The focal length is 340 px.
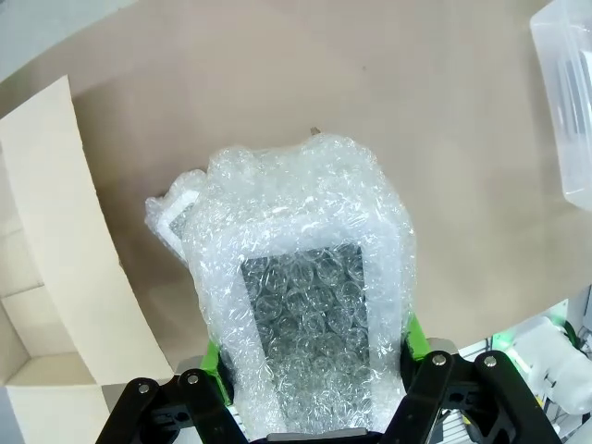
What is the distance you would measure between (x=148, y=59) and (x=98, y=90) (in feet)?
0.25

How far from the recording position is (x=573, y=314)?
0.48 meters

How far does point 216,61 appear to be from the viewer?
14.90 inches

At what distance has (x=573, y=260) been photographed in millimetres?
521

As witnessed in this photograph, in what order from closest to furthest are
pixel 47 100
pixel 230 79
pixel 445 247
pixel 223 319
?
pixel 223 319
pixel 47 100
pixel 230 79
pixel 445 247

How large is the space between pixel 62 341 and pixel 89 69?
39.6 centimetres

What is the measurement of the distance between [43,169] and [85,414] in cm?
30.0

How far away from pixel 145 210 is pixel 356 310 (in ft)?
1.15

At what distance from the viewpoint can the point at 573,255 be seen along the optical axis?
51.8cm

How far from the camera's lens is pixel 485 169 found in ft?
1.50

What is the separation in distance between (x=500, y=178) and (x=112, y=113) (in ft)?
1.91

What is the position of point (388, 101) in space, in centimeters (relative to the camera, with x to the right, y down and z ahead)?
(13.4, -17.3, 41.8)

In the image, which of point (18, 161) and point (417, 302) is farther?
point (417, 302)

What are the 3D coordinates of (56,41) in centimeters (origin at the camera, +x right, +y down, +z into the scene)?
(-32.6, -26.4, 33.6)

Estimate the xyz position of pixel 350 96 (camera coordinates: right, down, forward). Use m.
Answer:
(0.080, -0.173, 0.410)

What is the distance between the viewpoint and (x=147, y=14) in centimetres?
35.1

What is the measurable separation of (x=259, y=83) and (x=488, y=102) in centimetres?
35.6

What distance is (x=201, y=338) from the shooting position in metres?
0.44

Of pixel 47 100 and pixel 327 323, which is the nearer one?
pixel 327 323

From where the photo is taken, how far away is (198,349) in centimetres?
44.6

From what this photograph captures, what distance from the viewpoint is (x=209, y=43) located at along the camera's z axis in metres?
0.37

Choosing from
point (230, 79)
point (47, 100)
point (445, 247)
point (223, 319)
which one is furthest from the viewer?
point (445, 247)
